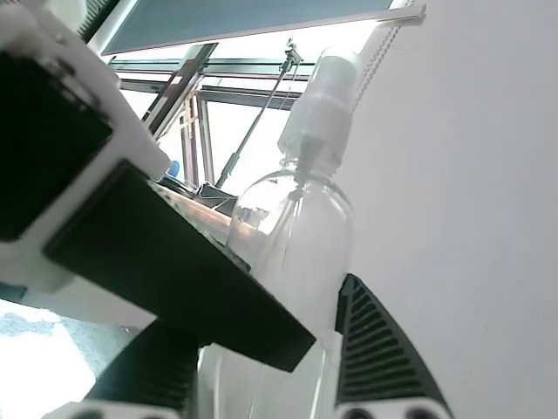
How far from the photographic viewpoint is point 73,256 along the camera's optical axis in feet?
0.24

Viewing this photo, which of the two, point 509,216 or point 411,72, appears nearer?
point 509,216

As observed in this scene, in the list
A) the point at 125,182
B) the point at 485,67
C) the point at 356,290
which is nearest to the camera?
the point at 125,182

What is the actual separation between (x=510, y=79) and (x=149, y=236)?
0.72 meters

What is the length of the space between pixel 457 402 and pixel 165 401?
1.611ft

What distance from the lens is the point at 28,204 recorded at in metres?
0.07

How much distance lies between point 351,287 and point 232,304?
1.56 inches

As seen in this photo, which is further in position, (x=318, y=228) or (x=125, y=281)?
(x=318, y=228)

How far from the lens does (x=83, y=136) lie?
0.228ft

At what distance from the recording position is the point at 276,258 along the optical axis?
12.2 cm

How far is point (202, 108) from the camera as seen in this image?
9.873 feet

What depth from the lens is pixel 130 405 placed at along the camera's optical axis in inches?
2.95

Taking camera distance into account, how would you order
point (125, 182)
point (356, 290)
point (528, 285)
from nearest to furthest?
point (125, 182), point (356, 290), point (528, 285)

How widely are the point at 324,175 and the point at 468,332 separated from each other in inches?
17.80

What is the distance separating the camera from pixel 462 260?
1.772 feet

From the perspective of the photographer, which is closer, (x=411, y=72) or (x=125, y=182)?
(x=125, y=182)

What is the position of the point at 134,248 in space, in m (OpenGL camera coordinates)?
(-0.031, -0.008, -0.080)

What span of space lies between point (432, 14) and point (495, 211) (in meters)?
0.48

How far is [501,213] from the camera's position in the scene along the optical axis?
1.795ft

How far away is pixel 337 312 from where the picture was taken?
0.12 m

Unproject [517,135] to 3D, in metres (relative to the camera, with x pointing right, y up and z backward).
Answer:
(0.345, 0.112, -0.592)

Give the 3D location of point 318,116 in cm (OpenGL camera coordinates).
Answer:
(1.0, 3.0, -12.5)

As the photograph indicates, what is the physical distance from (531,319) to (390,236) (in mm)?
215
